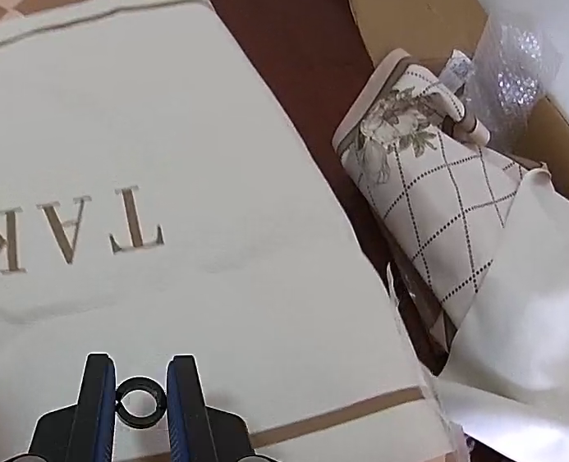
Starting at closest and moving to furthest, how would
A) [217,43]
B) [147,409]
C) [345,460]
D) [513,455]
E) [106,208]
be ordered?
[147,409], [345,460], [106,208], [217,43], [513,455]

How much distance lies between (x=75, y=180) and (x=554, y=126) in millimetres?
658

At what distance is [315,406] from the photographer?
0.498ft

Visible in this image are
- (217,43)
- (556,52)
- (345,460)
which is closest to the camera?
(345,460)

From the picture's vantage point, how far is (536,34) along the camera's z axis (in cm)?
58.6

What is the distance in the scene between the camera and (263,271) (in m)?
0.17

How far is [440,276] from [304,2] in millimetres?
798

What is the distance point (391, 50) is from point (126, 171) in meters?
0.53

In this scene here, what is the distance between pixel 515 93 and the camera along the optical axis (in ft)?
2.09

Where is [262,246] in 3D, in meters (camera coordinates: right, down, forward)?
(-0.008, 0.006, 0.181)

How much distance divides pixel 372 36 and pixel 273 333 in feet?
1.84

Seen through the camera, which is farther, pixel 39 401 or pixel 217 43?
pixel 217 43

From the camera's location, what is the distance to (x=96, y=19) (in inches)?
9.77

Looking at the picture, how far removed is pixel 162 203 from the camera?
0.610 feet

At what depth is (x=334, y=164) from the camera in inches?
31.96

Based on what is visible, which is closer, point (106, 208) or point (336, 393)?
point (336, 393)

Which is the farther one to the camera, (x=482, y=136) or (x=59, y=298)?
(x=482, y=136)

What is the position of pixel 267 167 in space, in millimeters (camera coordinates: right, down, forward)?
(-7, -25, 201)

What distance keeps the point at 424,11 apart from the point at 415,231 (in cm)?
33.6

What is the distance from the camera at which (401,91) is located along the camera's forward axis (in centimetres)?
56.8

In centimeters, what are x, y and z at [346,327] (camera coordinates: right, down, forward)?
(2.2, 3.2, 16.8)

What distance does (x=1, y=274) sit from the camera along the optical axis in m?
0.16

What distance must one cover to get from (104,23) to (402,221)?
1.275 ft
